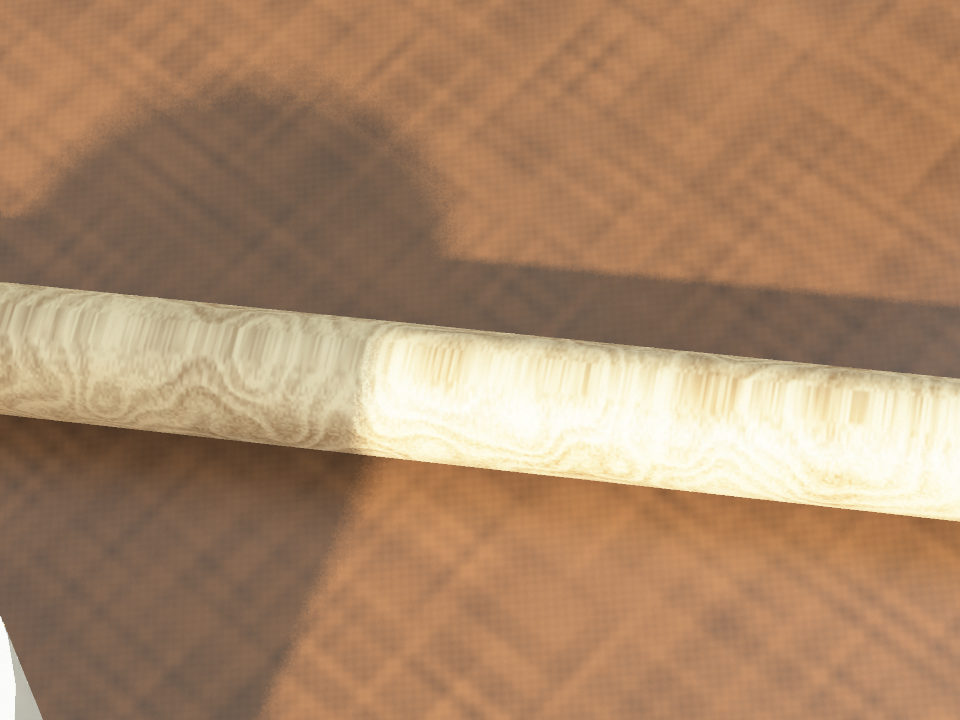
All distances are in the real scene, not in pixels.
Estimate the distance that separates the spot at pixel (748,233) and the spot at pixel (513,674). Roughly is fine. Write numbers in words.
Ten centimetres.
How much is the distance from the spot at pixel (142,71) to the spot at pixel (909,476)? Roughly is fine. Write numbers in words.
Nineteen centimetres.
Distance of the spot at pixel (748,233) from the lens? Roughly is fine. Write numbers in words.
Fifty centimetres.
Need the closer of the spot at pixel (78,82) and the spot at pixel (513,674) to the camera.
The spot at pixel (513,674).
